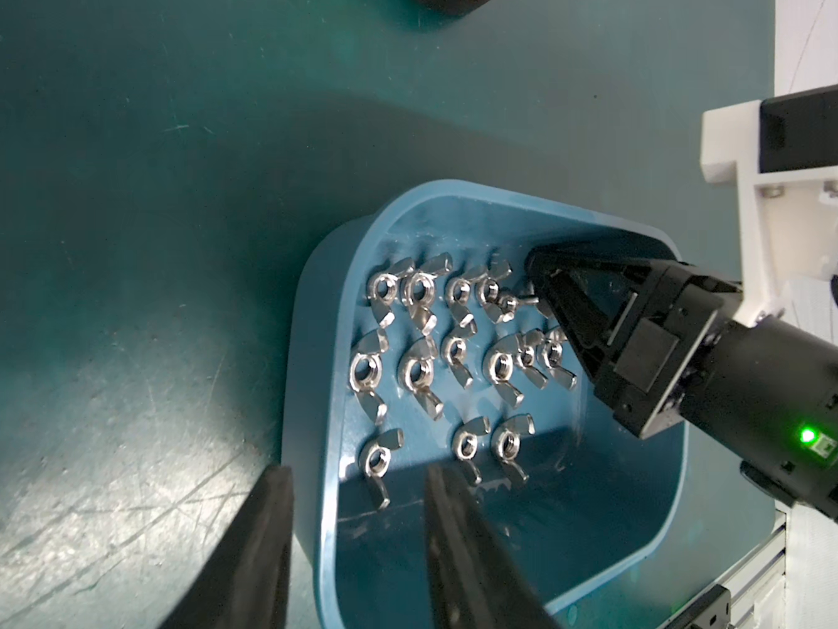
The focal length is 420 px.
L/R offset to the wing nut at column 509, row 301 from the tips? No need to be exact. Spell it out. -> three inches right
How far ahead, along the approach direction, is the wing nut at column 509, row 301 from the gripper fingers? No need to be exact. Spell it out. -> six inches
